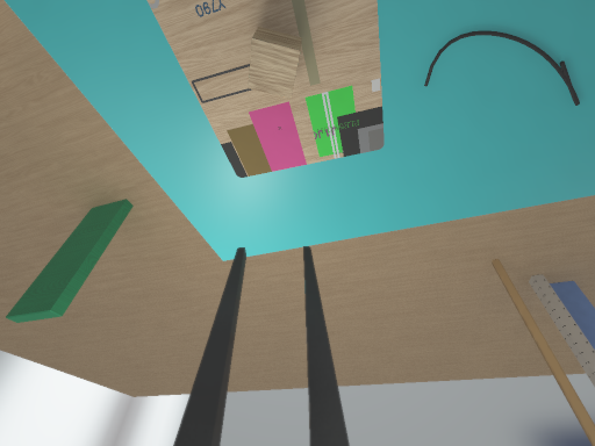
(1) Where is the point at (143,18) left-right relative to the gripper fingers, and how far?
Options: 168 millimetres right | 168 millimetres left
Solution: 168 millimetres left
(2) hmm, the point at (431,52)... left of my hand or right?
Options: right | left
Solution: right
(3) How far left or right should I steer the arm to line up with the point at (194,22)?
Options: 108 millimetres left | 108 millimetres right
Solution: 108 millimetres left
